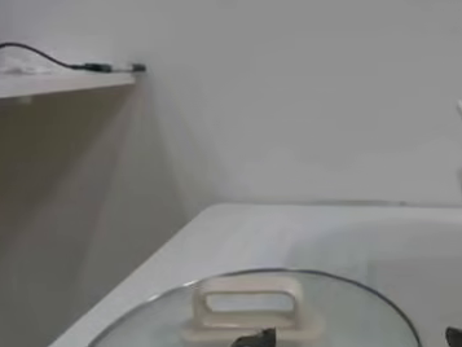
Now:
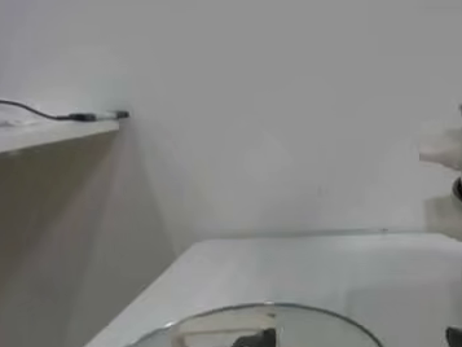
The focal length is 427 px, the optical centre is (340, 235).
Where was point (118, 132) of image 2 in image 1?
[133, 86]
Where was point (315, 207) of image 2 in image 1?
[333, 175]
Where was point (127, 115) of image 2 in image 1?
[144, 69]
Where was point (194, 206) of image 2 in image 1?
[209, 168]
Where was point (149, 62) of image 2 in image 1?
[168, 13]
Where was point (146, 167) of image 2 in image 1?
[161, 125]
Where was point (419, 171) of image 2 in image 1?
[444, 143]
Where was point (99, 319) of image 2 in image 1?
[107, 278]
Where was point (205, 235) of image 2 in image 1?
[218, 198]
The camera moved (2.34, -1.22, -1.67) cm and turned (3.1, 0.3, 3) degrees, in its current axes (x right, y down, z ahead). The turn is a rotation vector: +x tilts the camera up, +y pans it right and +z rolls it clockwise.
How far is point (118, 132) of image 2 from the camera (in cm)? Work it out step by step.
Match in image 1: (133, 86)
Lens distortion: small
Without the rotation = (133, 86) rotated by (-3.1, -0.3, -3) degrees = (127, 122)
Shift in y = 122 - 132 = -10 px
Pixels from centre = 122 - 235 = -113 px
Depth = (focal length · move down - pixels from centre · move ahead) / shift = (427 · (-1.22) - (-113) · (-1.67)) / (-10) = (-520.94 - 188.71) / (-10) = -709.65 / (-10) = 71.0 cm
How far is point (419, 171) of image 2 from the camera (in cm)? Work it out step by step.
Match in image 1: (444, 143)
Lens distortion: small
Without the rotation = (444, 143) rotated by (-3.1, -0.3, -3) degrees = (436, 162)
Shift in x = 436 - 419 = 17 px
Pixels from centre = 436 - 340 = 96 px
Depth = (focal length · move right - pixels from centre · move ahead) / shift = (427 · 2.34 - 96 · (-1.67)) / 17 = (999.18 - (-160.32)) / 17 = 1159.5 / 17 = 68.2 cm
